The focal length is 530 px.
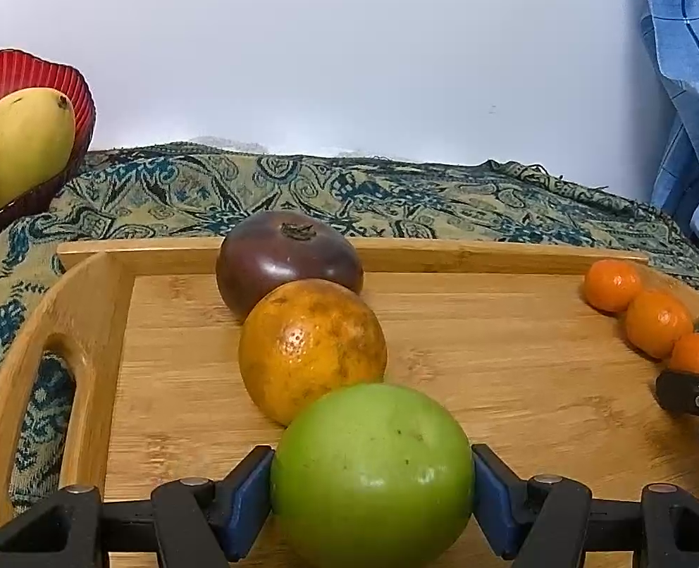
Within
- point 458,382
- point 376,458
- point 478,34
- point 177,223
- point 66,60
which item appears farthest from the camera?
point 478,34

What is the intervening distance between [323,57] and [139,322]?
441 millimetres

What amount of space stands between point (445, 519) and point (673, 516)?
0.057 m

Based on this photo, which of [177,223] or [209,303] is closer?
[209,303]

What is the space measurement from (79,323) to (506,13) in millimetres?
595

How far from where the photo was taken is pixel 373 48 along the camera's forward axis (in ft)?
1.879

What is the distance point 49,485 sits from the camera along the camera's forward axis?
15.7 cm

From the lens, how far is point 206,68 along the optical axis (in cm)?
54.7

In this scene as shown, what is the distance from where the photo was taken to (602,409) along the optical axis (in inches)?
8.79

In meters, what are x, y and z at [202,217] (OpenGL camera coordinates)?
(-0.101, 0.047, -0.353)

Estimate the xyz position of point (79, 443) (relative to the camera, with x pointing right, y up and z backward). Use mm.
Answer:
(-96, -54, -162)

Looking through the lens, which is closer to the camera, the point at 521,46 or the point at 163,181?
the point at 163,181

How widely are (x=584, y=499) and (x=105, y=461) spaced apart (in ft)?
0.514

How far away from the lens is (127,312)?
9.38 inches

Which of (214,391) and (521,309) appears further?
(521,309)

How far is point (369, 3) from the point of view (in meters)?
0.542

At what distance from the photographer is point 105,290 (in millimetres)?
231

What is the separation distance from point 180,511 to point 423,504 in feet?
0.188

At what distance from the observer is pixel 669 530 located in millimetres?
68

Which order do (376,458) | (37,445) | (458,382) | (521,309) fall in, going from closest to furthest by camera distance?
(376,458), (37,445), (458,382), (521,309)

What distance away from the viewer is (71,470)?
151mm

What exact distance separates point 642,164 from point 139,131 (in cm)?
71.9

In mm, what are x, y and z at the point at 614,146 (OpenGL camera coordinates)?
(392, 213, -698)
